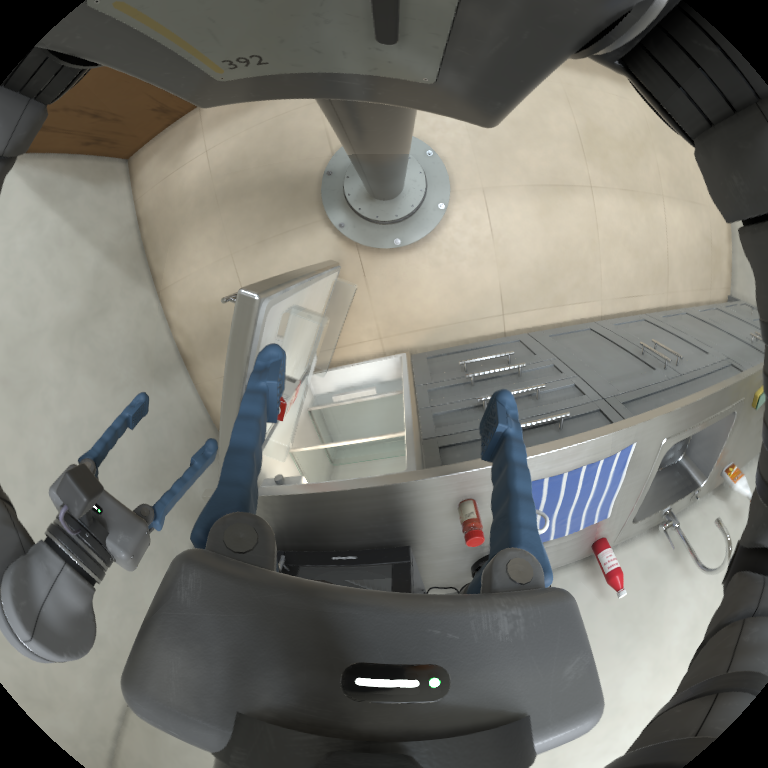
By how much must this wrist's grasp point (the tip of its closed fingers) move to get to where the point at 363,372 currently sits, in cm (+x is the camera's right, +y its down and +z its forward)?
(-9.8, -5.7, 119.2)

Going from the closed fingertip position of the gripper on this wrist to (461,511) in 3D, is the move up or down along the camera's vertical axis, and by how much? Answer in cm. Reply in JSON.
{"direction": "down", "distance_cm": 26.1}

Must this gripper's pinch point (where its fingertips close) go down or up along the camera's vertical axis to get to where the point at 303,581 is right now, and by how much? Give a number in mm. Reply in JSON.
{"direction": "down", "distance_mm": 37}

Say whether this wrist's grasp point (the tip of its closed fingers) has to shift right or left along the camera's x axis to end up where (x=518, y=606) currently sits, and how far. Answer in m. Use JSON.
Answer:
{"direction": "right", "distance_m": 0.027}

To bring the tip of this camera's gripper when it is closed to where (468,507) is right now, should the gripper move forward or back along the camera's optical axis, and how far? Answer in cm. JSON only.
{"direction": "forward", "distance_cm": 37.2}

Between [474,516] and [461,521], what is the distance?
0.029m

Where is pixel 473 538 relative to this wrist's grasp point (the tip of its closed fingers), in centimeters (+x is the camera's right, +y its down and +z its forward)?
(16.7, 29.0, 30.8)

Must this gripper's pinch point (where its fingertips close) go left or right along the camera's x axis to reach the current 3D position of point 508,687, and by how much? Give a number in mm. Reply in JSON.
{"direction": "right", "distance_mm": 21}

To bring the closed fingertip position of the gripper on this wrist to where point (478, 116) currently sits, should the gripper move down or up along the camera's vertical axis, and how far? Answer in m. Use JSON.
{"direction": "up", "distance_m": 0.232}

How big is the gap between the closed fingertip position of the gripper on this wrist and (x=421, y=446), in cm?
59.7

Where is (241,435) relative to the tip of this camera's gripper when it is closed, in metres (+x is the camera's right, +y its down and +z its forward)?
(-0.055, 0.016, -0.079)

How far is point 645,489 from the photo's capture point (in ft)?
1.925

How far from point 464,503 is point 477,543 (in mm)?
93

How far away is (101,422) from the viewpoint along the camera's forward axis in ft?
2.749

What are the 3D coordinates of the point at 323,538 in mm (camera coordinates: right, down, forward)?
(-154, 393, 665)

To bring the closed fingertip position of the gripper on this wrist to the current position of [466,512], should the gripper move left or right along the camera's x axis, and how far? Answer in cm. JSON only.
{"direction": "right", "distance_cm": 16.5}

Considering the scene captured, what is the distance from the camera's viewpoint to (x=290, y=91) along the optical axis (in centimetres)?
15.9

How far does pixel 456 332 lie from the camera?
1343mm

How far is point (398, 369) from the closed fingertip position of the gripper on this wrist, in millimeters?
1183
